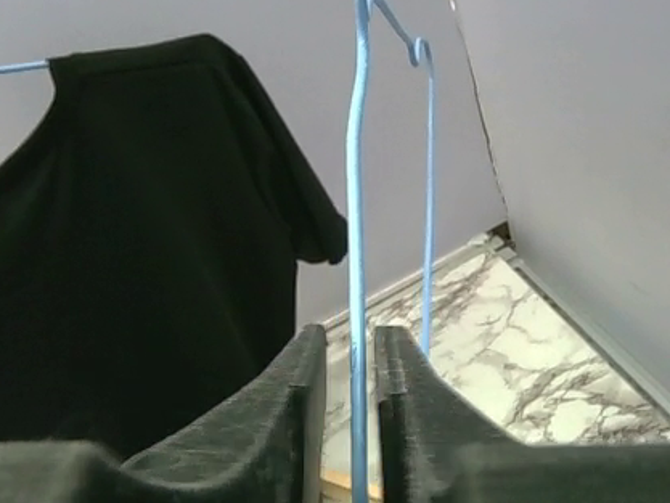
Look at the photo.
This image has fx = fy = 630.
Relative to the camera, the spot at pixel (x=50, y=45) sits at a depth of 590 mm.
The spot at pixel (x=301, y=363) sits 115 mm from the camera.
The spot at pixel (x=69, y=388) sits 468 mm from the camera.
